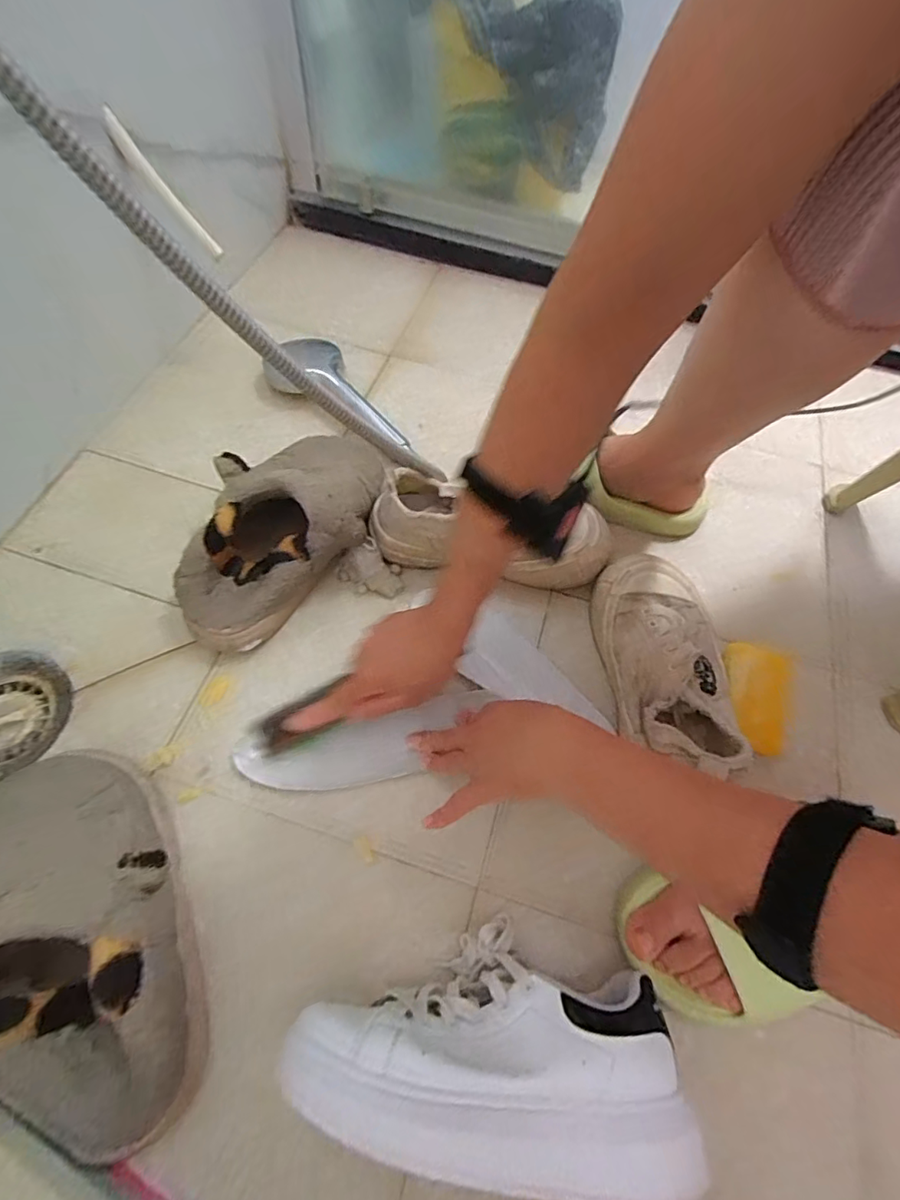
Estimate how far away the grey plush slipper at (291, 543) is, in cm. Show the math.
Edge pixels: (230, 452), (230, 653)
Physical size across the line of sight ≈ 20.6 cm
Size in pixels = 653 - 452 = 201 px
Focal length ≈ 520 px
Depth = focal length × physical size / size in pixels = 520 × 20.6 / 201 = 53.3 cm
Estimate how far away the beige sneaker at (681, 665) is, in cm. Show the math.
Edge pixels: (642, 553), (705, 771)
Physical size across the line of sight ≈ 21.7 cm
Size in pixels = √((705 - 642)² + (771 - 553)²) = 227 px
Depth = focal length × physical size / size in pixels = 520 × 21.7 / 227 = 49.7 cm
